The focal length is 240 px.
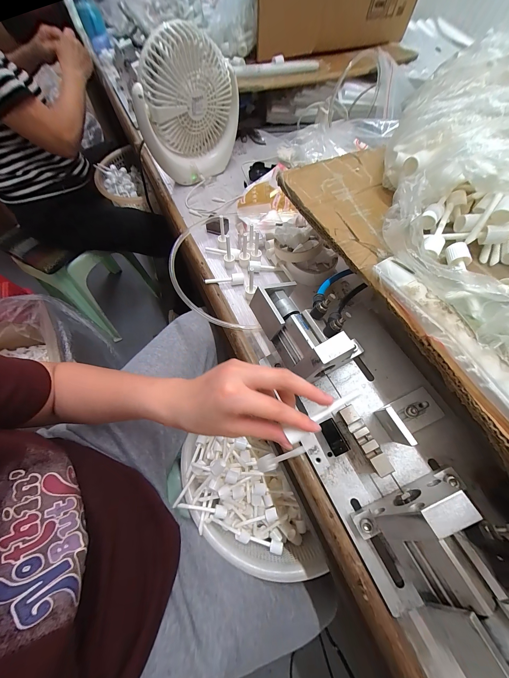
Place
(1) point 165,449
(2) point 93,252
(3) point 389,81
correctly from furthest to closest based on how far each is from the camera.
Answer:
(2) point 93,252
(3) point 389,81
(1) point 165,449

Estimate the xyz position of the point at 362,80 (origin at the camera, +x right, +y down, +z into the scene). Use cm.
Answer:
(27.4, -65.3, 61.4)

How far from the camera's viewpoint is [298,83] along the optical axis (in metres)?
0.59

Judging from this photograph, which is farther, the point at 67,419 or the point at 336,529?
the point at 67,419

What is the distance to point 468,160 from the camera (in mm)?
222

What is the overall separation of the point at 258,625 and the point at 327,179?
0.63m

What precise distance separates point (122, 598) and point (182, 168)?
677 mm

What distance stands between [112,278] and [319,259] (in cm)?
131.4

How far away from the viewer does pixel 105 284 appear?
54.08 inches

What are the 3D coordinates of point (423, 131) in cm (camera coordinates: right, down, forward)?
(18.2, -22.4, 26.2)

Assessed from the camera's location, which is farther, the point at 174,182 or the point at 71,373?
the point at 174,182

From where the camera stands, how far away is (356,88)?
60.9cm

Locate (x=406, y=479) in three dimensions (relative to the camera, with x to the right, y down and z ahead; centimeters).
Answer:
(15.7, 14.5, 25.1)

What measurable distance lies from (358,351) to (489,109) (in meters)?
0.25

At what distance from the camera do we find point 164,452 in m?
0.41

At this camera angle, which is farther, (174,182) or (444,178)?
(174,182)

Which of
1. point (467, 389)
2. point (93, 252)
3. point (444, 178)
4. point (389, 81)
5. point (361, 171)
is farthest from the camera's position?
point (93, 252)

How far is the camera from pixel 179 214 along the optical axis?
49.0 centimetres

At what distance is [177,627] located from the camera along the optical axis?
0.991 feet

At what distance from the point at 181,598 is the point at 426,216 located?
0.55 meters

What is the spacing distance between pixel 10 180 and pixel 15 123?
0.495ft

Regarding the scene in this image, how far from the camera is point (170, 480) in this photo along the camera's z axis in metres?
0.48

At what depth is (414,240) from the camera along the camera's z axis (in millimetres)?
206
